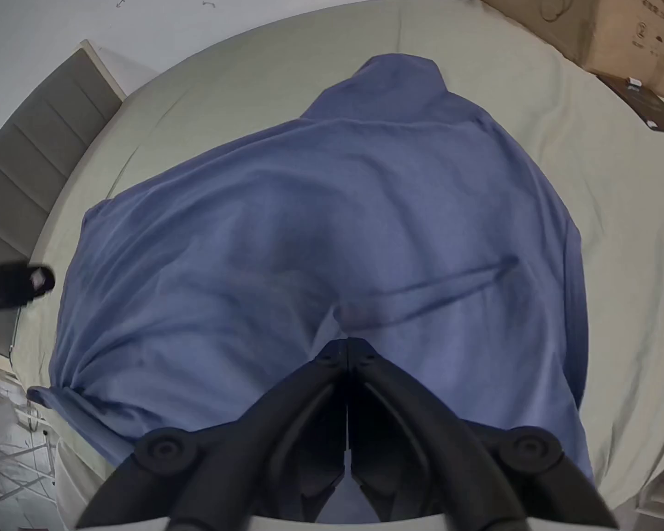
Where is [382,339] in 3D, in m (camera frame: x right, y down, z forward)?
(0.034, 0.051, 0.171)

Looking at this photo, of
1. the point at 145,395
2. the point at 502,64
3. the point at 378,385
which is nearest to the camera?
the point at 378,385

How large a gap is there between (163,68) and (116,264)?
1.006 m

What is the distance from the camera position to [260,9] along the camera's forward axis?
57.6 cm

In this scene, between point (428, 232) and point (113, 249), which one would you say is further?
point (113, 249)

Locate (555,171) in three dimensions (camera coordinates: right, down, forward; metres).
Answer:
(0.219, -0.086, 0.182)

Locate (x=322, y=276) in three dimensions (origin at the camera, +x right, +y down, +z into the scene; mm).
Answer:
(-7, 8, 201)

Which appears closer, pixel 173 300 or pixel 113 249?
pixel 173 300

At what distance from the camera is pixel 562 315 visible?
0.462 ft

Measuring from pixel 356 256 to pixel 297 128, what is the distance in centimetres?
18.8

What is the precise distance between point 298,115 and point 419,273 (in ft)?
0.823

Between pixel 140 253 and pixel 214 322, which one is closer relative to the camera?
pixel 214 322

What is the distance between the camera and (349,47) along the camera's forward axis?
0.363m

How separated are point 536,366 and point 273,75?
0.529 m

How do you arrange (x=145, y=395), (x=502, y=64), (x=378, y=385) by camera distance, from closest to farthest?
1. (x=378, y=385)
2. (x=145, y=395)
3. (x=502, y=64)

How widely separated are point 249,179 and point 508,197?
0.259 m

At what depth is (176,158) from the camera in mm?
331

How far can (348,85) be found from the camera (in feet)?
0.970

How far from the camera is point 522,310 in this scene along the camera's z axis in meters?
0.152

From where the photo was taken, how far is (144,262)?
0.850 ft

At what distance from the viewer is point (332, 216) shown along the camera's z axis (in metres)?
0.221

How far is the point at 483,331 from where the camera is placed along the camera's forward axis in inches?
6.12

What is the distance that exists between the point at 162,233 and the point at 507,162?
1.253 ft
